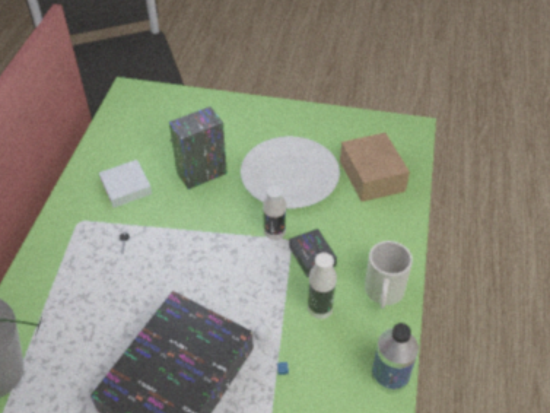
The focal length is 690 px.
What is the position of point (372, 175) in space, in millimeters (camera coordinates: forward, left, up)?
(1435, -201, 64)

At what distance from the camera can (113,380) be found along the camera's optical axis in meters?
1.14

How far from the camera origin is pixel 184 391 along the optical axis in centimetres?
112.3

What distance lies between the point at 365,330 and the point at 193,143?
0.50 meters

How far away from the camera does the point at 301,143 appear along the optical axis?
1.57 metres

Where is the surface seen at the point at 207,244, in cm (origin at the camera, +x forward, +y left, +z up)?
(139.7, 13.6, -7.6)

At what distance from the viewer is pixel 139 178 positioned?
147.9 centimetres

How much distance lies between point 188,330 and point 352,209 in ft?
1.50

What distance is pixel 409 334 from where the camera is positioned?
1095 millimetres

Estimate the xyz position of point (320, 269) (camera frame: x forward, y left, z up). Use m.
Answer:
(1.186, -0.077, -0.106)

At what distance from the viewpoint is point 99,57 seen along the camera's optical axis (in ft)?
7.67

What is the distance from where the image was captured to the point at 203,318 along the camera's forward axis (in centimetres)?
121.1

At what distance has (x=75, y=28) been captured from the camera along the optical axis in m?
2.32

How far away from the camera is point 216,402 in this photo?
1.17m

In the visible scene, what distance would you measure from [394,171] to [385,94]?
153.7cm
